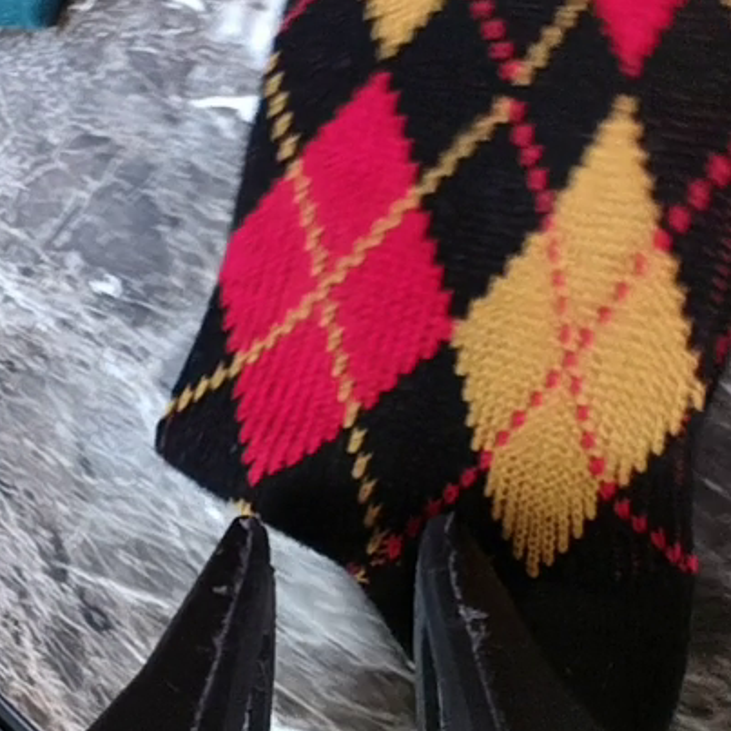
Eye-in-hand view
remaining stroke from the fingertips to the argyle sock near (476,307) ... 0.9 inches
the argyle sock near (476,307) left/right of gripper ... Right
